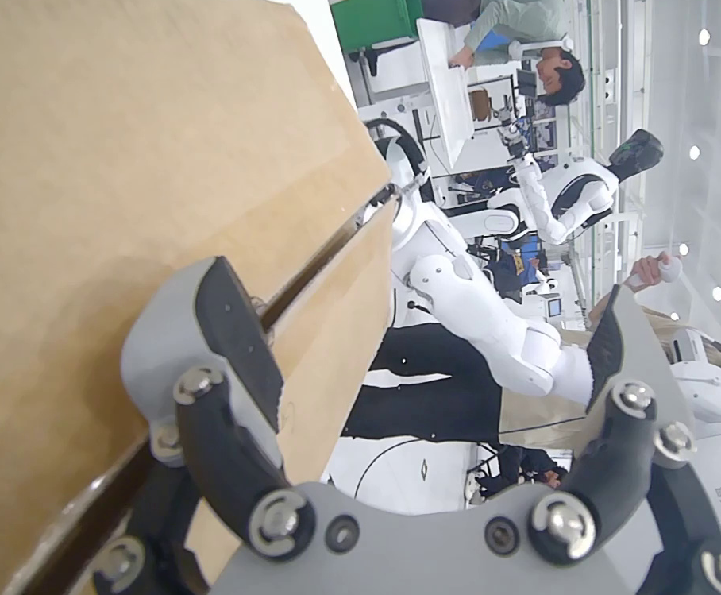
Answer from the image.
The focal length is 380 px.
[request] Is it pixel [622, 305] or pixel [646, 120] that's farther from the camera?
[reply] pixel [646, 120]
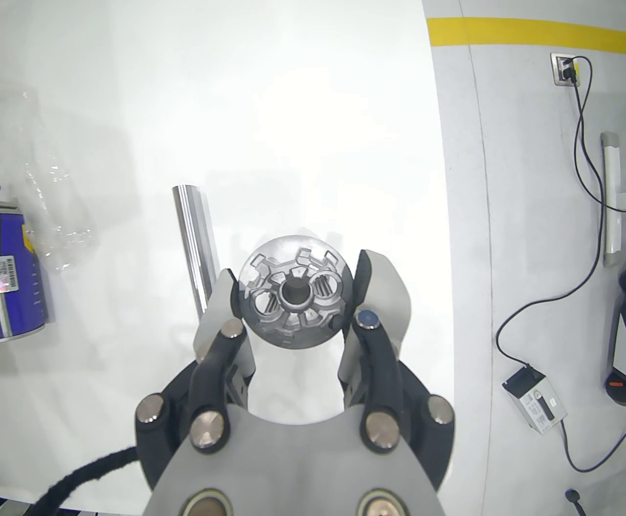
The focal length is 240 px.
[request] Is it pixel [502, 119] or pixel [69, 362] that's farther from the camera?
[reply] pixel [502, 119]
